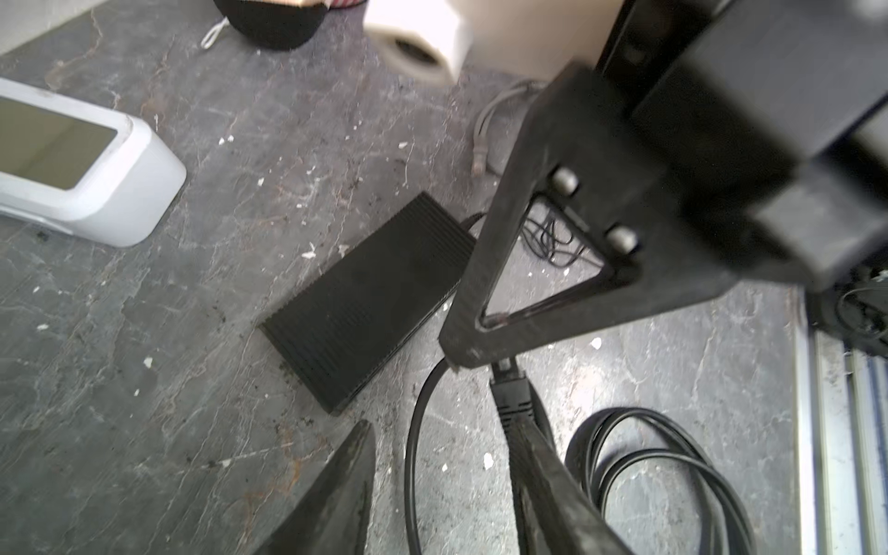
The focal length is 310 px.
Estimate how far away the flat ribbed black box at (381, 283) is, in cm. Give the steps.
Physical size ~ 6.7 cm
Edges: (353, 248), (418, 329)
Size in pixels = sqrt((418 - 353)**2 + (329 - 248)**2) = 104 px
Depth = focal length * physical size / size in pixels = 310 * 6.7 / 104 = 20.0 cm
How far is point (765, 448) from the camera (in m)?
0.218
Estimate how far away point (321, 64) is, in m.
0.315
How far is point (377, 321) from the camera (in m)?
0.194
